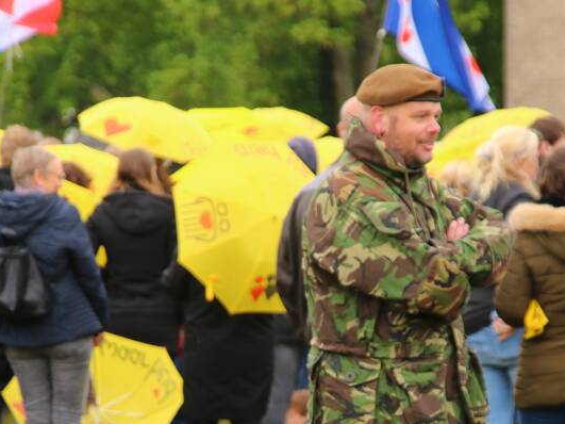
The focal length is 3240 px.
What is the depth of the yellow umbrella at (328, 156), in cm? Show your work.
Edge pixels: (322, 137), (322, 172)
Real size ≈ 24.3 cm
Size in the image = 172 - 137 = 35 px
Depth = focal length × real size / size in the image = 3240 × 24.3 / 35 = 2249.5 cm
